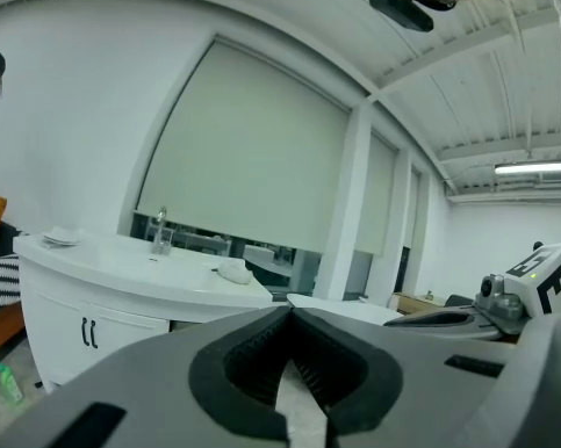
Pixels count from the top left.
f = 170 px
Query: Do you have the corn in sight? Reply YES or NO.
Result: NO.
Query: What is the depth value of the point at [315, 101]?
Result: 1.50 m.
